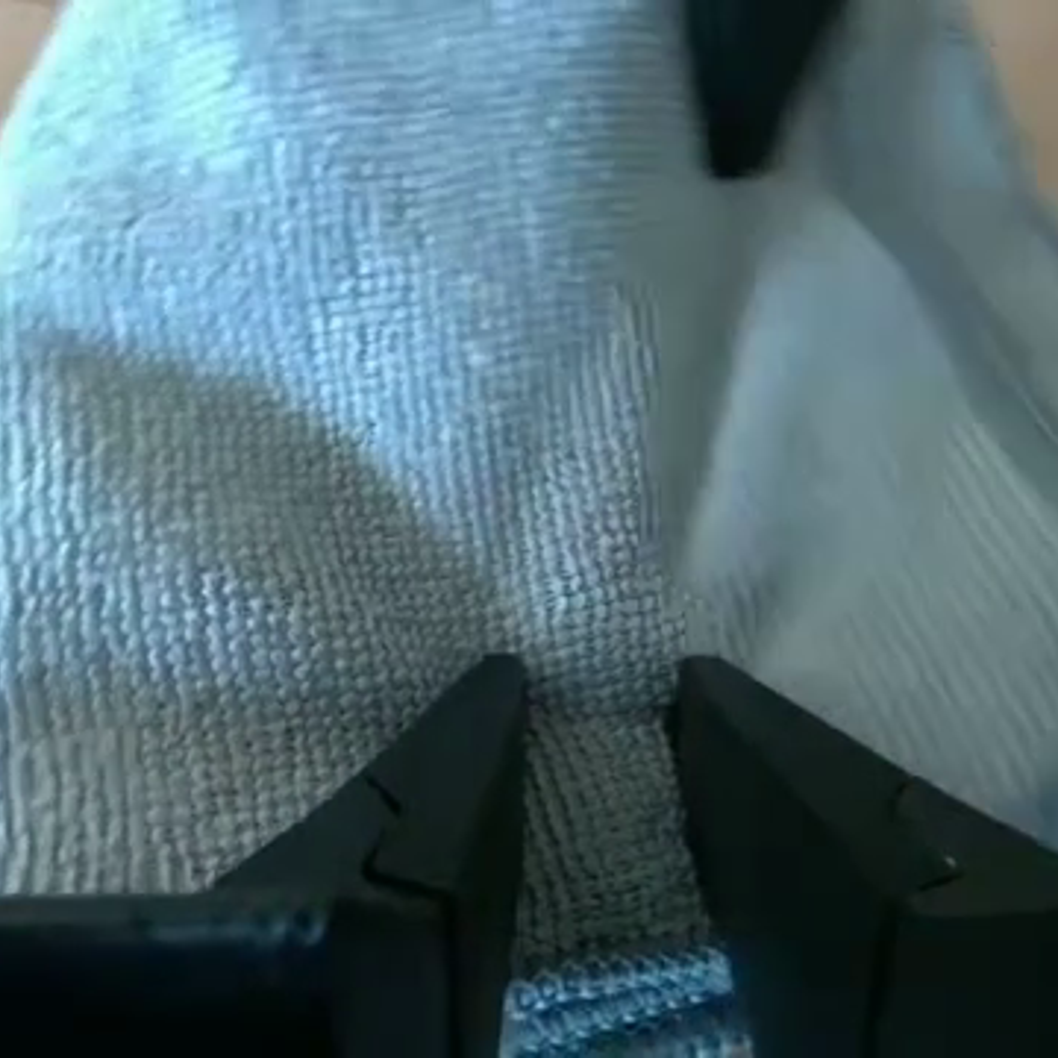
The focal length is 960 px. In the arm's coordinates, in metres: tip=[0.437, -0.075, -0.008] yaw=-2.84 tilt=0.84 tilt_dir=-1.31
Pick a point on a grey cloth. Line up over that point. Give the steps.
Grey cloth: at (424, 392)
Going straight down, the gripper lands at: (615, 702)
Gap right in the picture ≈ -0.024 m
Gap up in the picture ≈ 0.038 m
Picture right, in the arm's axes = (cos(yaw), sin(yaw)) = (cos(-2.84), sin(-2.84)) = (-0.955, -0.297)
Picture up, in the arm's axes = (-sin(yaw), cos(yaw)) = (0.297, -0.955)
Move = gap right * picture right + gap up * picture up = -0.024 * (-0.955, -0.297) + 0.038 * (0.297, -0.955) = (0.034, -0.029) m
Target = tip + move = (0.437, -0.075) + (0.034, -0.029) = (0.471, -0.104) m
Length of the move = sqrt(0.034^2 + (-0.029)^2) = 0.045 m
Lined up to begin with (within 0.02 m)? 0.045 >= 0.02, so no
